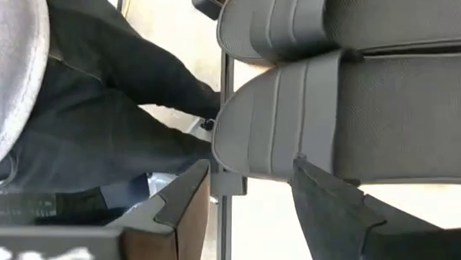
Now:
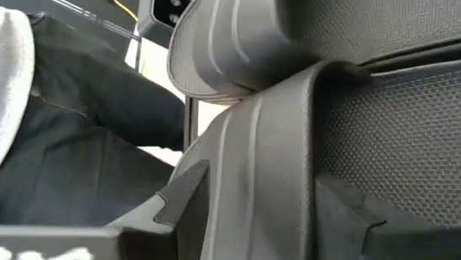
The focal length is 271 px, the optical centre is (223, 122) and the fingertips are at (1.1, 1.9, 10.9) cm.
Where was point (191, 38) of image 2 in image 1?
[240, 16]
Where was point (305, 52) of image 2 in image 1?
[331, 40]
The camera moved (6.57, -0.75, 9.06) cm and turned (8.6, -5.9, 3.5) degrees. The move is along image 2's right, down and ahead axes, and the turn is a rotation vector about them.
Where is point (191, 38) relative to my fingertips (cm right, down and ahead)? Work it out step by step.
In image 1: (240, 16)
Lens distortion: small
With the camera's turn undone = (240, 16) rotated by (-8.6, 5.9, -3.5) degrees = (262, 58)
Shift in x = 262 - 191 = 71 px
Pixels from centre = 262 - 223 = 39 px
Depth = (focal length * move right - pixels from centre * move ahead) / shift = (271 * 6.57 - 39 * 9.06) / 71 = (1780.47 - 353.34) / 71 = 1427.13 / 71 = 20.1 cm
Right of the camera = (x - centre x) * depth / focal length = (191 - 223) * 20.1 / 271 = -2.4 cm
Down from the camera = (y - centre y) * depth / focal length = (38 - 122) * 20.1 / 271 = -6.2 cm
Offset = (right, down, depth) - fingertips = (-2.4, -6.2, 20.1) - (1.1, 1.9, 10.9) = (-3.5, -8.1, 9.2) cm
Between the fingers? no
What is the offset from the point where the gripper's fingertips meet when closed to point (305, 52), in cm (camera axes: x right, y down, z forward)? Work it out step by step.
In image 1: (331, 40)
Lens distortion: small
With the camera's turn undone = (331, 40) rotated by (-8.6, 5.9, -3.5) degrees = (356, 73)
Shift in x = 356 - 305 = 51 px
Pixels from centre = 356 - 223 = 133 px
Depth = (focal length * move right - pixels from centre * move ahead) / shift = (271 * 6.57 - 133 * 9.06) / 51 = (1780.47 - 1204.98) / 51 = 575.49 / 51 = 11.3 cm
Right of the camera = (x - centre x) * depth / focal length = (305 - 223) * 11.3 / 271 = 3.4 cm
Down from the camera = (y - centre y) * depth / focal length = (52 - 122) * 11.3 / 271 = -2.9 cm
Offset = (right, down, depth) - fingertips = (3.4, -2.9, 11.3) - (1.1, 1.9, 10.9) = (2.3, -4.8, 0.4) cm
Between the fingers? no
